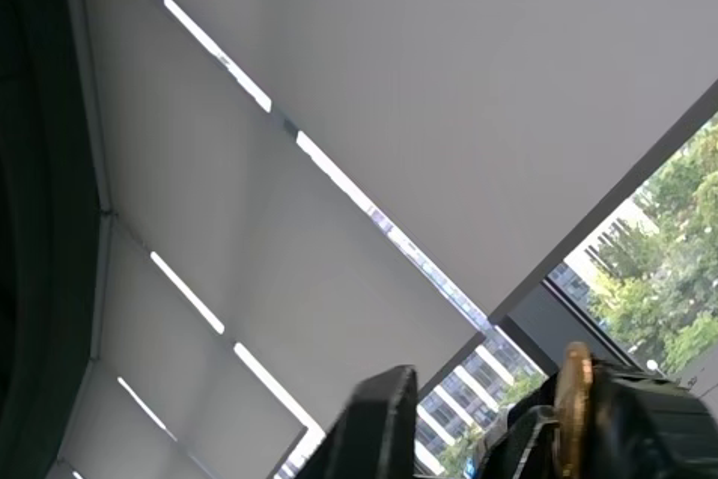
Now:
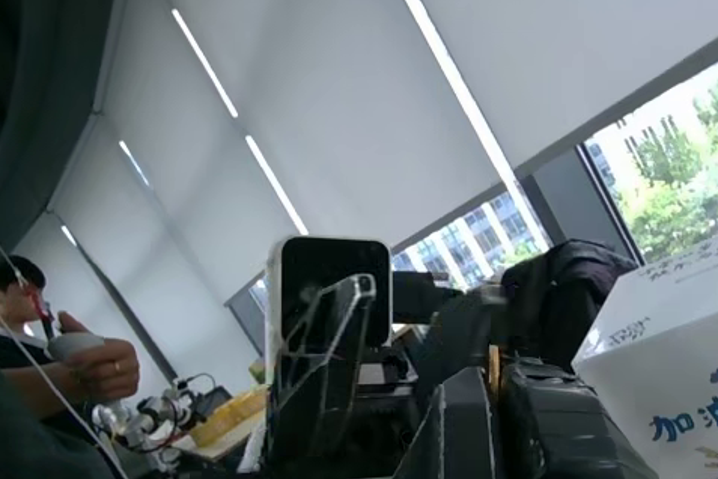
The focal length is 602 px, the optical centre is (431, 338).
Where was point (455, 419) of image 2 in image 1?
on the gripper
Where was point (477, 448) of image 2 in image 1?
on the gripper
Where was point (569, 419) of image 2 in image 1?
on the gripper
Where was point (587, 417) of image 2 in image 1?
on the gripper
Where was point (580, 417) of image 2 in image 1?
on the gripper
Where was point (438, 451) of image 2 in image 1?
on the gripper
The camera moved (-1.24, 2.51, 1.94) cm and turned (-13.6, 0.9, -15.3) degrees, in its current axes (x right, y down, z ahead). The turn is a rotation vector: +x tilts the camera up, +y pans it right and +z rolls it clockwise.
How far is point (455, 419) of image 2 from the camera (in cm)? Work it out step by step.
Same point in image 1: it moves with the camera, so can't triangulate
Depth by eye ≈ 7.1 cm
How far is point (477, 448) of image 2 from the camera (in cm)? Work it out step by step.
Same point in image 1: it moves with the camera, so can't triangulate
Depth by eye ≈ 6.7 cm
